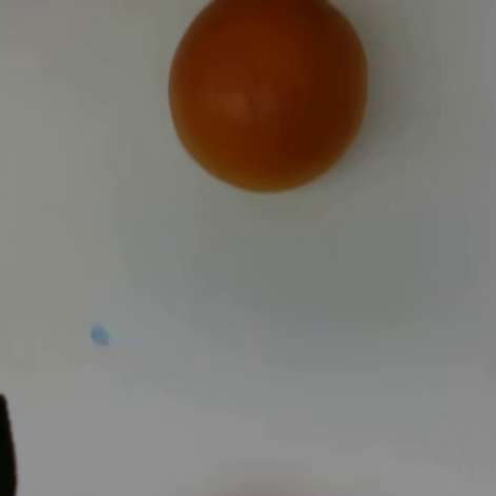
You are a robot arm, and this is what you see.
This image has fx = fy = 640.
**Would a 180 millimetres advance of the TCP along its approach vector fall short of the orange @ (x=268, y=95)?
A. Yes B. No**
B. No

